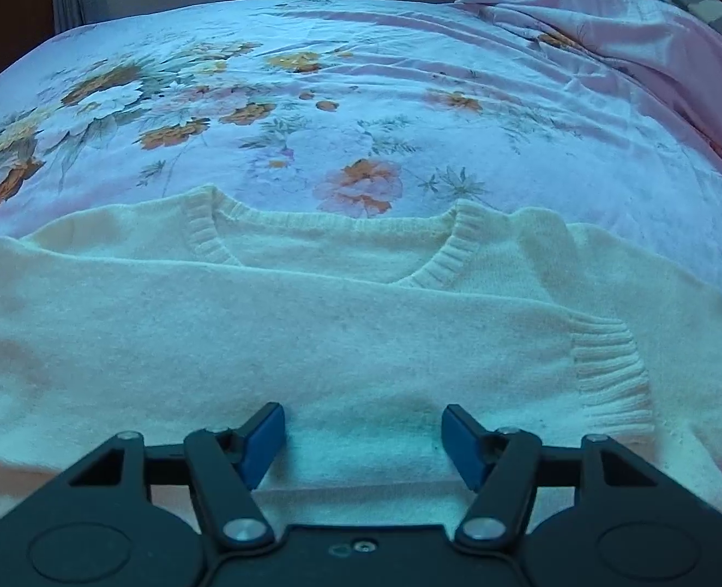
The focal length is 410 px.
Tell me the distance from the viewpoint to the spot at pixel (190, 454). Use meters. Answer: About 0.083 m.
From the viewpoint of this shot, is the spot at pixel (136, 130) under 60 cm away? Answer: Yes.
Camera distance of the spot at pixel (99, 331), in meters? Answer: About 0.167 m.
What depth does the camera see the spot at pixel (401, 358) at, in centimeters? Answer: About 17.3 cm.
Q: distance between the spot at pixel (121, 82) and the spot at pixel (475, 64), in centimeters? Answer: About 46.1 cm.
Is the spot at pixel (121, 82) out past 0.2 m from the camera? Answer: Yes.
